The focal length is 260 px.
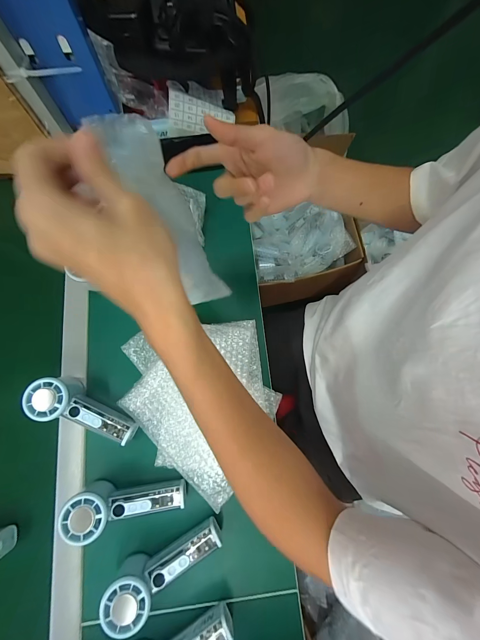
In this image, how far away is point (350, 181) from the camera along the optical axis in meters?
0.311

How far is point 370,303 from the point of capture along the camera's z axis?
0.320 metres

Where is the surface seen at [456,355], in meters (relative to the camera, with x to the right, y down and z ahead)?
(0.160, 0.026, 0.194)

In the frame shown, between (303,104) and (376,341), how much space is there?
1.145 metres

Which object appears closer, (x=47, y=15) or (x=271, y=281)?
(x=47, y=15)

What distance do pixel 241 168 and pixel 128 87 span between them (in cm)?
34.1

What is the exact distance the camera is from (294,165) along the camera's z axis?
276 millimetres

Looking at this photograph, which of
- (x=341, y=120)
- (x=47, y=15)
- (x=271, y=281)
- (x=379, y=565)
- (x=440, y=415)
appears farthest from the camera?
(x=341, y=120)

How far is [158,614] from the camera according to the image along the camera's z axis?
1.172 ft

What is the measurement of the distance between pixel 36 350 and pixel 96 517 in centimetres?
58.7

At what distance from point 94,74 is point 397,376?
58.4cm

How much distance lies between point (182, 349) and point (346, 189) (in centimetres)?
28.1

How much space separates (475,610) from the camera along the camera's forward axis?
0.439 ft

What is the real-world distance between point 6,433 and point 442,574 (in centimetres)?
84.4

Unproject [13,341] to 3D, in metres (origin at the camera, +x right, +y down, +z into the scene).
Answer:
(-0.603, 0.057, 0.702)

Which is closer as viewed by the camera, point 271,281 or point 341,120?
point 271,281

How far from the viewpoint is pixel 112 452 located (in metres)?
0.414

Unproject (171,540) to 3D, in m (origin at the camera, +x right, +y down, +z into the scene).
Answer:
(-0.096, 0.311, 0.371)

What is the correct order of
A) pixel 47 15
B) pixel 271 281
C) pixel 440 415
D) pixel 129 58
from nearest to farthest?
1. pixel 440 415
2. pixel 47 15
3. pixel 129 58
4. pixel 271 281

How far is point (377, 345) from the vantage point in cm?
29.8

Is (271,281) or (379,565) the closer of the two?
(379,565)

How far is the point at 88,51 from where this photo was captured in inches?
14.70

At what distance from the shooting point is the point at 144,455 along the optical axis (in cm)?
41.3
